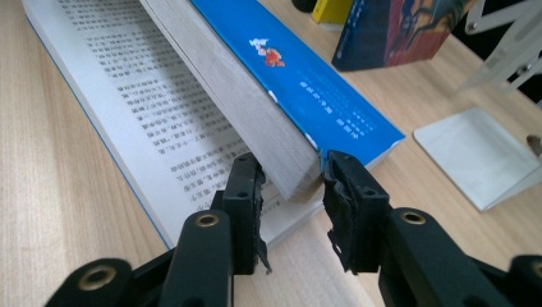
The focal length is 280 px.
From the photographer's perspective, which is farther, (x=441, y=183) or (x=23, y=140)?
(x=441, y=183)

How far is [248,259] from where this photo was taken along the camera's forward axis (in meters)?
0.075

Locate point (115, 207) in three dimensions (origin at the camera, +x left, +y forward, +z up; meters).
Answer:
(0.081, 0.145, -0.029)

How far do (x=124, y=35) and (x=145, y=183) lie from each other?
0.443 ft

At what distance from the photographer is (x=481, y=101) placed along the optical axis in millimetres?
328

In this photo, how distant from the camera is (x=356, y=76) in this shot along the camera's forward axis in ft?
0.932

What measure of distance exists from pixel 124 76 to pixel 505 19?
1.210ft

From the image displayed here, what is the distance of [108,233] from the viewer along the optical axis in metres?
0.137

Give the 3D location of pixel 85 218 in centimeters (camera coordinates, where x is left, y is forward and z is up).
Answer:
(9.3, 13.8, -3.2)

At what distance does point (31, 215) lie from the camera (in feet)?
0.435

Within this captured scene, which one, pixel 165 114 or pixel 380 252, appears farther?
pixel 165 114

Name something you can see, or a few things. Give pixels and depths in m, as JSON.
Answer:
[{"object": "page block", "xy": [256, 109], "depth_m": 0.119}]

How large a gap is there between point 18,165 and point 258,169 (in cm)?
13.3

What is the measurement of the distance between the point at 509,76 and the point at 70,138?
0.396 meters

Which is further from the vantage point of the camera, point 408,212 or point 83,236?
point 83,236

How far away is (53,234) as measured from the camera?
0.130 m

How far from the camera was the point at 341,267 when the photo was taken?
161mm

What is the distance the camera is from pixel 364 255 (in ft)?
0.258
